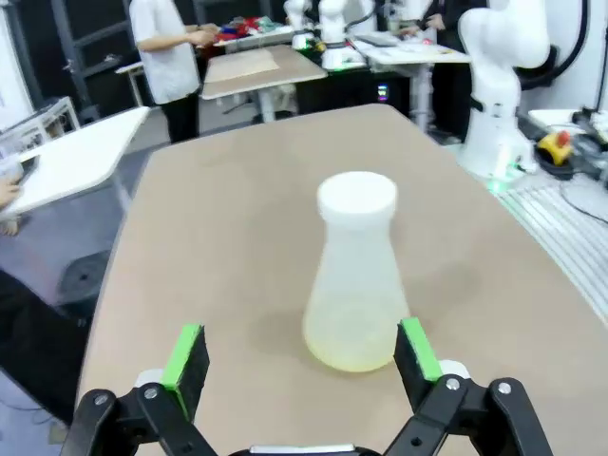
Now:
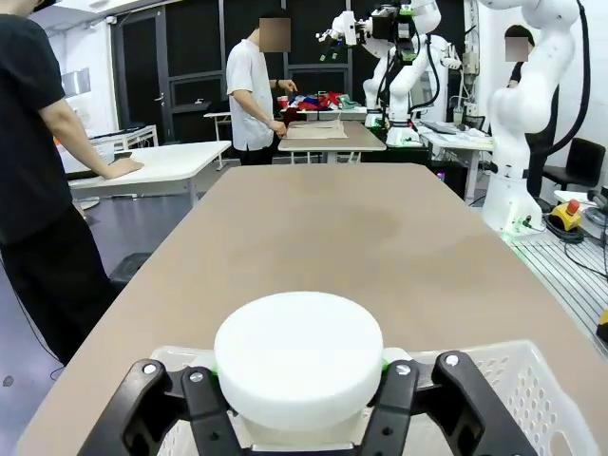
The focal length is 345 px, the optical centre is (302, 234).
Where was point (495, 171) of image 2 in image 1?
[480, 109]
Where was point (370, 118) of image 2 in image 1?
[297, 39]
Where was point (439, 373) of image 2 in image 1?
on the gripper
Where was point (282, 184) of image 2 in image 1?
[224, 172]
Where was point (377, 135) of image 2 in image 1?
[310, 58]
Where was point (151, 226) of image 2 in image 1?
[88, 206]
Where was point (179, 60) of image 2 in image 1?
[80, 20]
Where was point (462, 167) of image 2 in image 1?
[403, 77]
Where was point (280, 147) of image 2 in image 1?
[205, 95]
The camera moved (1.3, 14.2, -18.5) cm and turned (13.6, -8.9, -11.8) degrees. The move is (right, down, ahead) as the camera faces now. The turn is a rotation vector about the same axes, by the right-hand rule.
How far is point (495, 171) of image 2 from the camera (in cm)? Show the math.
Same point in image 1: (480, 109)
Lens distortion: too large to triangulate
Depth by eye ≈ 81.4 cm
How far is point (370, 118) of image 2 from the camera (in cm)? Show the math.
Same point in image 1: (297, 39)
Lens distortion: too large to triangulate
Depth by eye ≈ 262.5 cm
